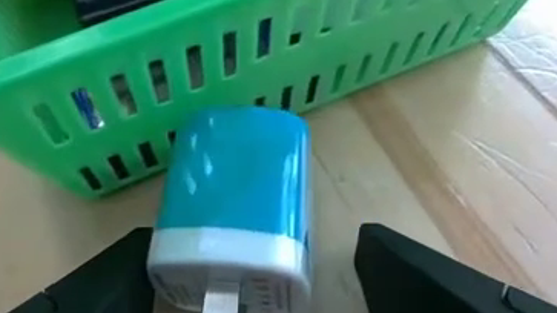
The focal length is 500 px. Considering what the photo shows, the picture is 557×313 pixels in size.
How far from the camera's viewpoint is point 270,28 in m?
0.09

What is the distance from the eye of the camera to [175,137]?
0.10 metres

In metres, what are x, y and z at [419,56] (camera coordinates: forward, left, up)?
(0.130, -0.035, 0.025)

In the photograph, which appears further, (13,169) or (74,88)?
(13,169)

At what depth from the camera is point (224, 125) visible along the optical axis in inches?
3.78

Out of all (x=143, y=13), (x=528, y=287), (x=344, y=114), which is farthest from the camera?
(x=344, y=114)

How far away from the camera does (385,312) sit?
0.10 meters

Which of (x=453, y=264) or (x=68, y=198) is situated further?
(x=68, y=198)

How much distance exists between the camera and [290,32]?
9.5 cm

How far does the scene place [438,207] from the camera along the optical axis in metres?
0.11

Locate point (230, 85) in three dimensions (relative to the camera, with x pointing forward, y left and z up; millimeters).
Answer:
(100, 10, 14)

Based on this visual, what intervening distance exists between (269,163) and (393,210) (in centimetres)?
3.6

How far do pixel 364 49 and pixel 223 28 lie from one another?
4.2 centimetres

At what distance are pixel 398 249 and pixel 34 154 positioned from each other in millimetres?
69

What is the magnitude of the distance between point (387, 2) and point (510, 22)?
59mm

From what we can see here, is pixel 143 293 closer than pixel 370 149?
Yes

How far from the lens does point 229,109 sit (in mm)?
99

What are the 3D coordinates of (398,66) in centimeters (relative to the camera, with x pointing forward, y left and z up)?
(13.0, -2.9, 2.2)

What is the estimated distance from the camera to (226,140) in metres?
0.09

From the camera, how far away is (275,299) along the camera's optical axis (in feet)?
0.30

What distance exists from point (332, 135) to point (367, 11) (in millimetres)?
33

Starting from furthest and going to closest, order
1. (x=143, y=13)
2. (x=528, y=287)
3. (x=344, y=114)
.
(x=344, y=114)
(x=528, y=287)
(x=143, y=13)

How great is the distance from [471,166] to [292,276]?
2.26 inches
